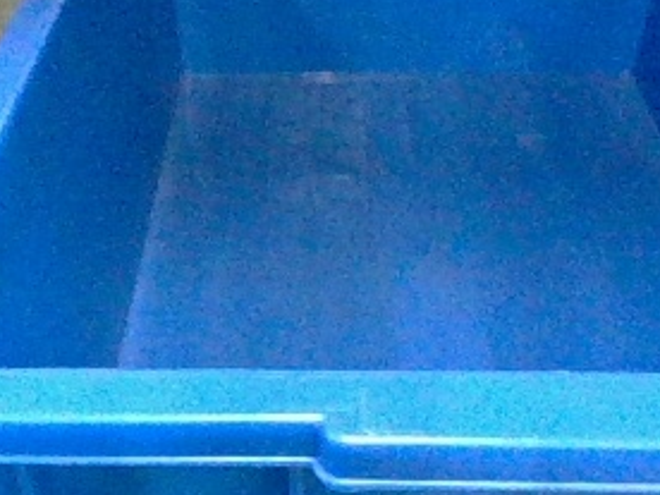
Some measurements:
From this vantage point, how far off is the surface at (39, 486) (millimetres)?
Roughly 229 mm from the viewpoint.

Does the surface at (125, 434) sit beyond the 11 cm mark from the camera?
Yes

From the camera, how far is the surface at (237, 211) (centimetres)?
55.5 cm or so.

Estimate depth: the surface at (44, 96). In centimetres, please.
Approximately 34.8 cm.

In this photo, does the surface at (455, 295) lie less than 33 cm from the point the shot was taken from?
No

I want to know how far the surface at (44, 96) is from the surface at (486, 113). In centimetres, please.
About 36.2 cm.

